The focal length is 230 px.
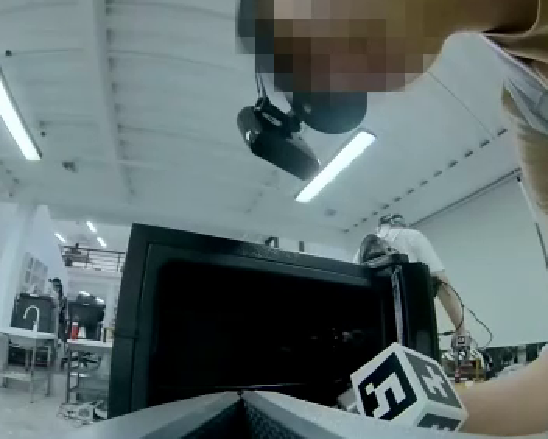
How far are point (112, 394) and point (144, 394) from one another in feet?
0.091

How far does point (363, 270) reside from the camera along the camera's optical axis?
0.339 meters

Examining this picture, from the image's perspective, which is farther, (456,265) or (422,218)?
(422,218)

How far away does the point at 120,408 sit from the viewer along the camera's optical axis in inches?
5.12

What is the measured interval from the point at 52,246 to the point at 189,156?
3.783m

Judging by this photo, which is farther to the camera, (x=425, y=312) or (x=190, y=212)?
(x=190, y=212)

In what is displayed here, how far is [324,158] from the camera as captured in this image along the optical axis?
2.732m

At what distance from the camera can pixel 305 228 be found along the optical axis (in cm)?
408.2

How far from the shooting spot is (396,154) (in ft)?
8.815

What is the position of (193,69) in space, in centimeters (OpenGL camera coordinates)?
(-59.9, 124.0, -174.4)

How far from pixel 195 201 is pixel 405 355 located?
350.3 cm

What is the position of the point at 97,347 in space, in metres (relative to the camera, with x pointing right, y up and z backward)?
(-1.875, -1.301, -1.811)

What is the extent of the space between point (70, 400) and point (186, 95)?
11.227ft

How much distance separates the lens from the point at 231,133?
2.374 metres

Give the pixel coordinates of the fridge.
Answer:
(210, 326)

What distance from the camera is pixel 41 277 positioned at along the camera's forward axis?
311.2cm

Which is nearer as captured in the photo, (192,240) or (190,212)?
(192,240)

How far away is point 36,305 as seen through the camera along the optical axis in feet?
6.486
